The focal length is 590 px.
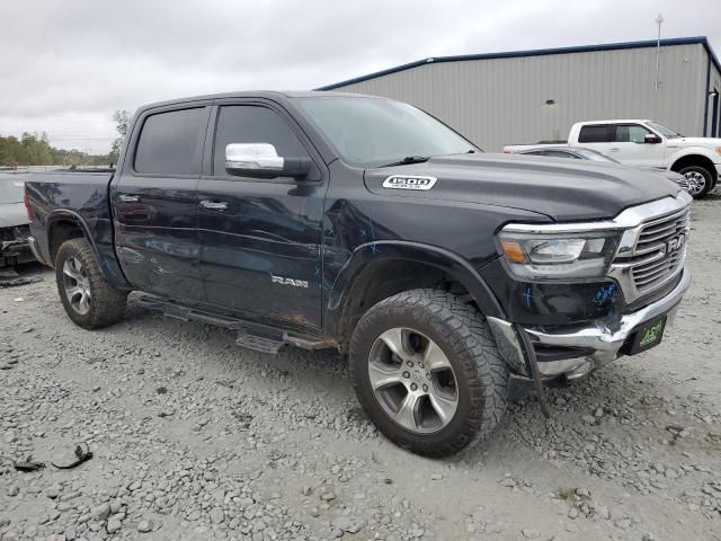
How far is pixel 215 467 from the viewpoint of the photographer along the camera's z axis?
9.75 ft

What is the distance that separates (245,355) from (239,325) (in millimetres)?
765

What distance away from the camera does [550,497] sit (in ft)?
8.71

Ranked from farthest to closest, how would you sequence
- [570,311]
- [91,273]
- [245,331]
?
[91,273] > [245,331] > [570,311]

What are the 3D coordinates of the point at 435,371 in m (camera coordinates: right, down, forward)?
(0.37, 0.49, 2.88)

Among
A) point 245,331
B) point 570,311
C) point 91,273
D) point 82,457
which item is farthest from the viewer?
point 91,273

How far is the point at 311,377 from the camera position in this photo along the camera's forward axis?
4.07m

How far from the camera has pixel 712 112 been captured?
24109 millimetres

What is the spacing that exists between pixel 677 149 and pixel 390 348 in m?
13.1

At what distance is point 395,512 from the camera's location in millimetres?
2596

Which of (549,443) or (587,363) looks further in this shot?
(549,443)

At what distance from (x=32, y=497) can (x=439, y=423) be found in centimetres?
197

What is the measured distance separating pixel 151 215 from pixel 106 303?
128 cm

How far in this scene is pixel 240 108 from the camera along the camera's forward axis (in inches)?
151

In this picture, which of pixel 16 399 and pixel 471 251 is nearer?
pixel 471 251

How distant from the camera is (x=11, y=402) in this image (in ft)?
12.4

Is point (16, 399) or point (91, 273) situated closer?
point (16, 399)

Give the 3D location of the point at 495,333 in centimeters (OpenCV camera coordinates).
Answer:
(61, 28, 267)

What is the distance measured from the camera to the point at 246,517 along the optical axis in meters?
2.58

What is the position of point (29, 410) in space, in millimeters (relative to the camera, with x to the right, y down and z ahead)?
(-2063, 875, 3670)

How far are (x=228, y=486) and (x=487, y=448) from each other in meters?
1.34

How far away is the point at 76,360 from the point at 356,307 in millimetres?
2572

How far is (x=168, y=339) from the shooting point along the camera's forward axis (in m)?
4.96
